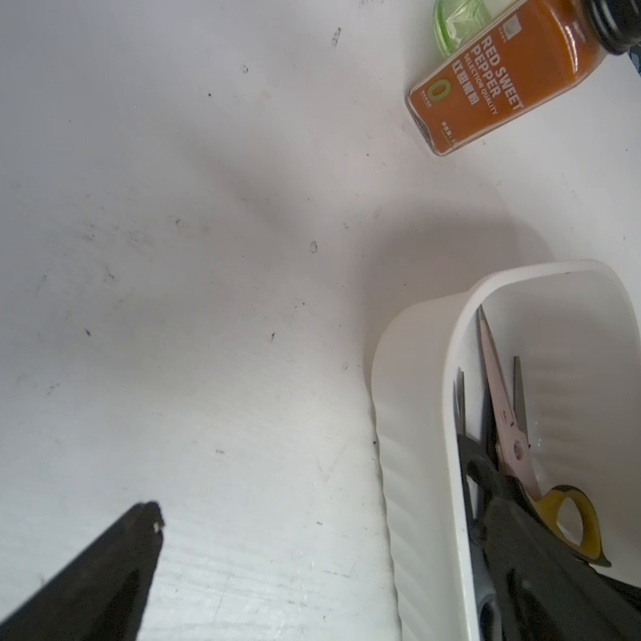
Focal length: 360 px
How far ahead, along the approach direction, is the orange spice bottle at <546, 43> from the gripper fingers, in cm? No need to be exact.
The orange spice bottle at <546, 43>: 12 centimeters.
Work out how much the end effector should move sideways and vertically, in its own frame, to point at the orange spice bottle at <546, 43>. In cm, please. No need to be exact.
Move the gripper 10 centimeters to the right and 12 centimeters up.
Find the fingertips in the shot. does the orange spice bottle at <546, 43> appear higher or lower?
In the shot, the orange spice bottle at <546, 43> appears higher than the fingertips.
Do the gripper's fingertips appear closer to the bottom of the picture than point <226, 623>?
No.
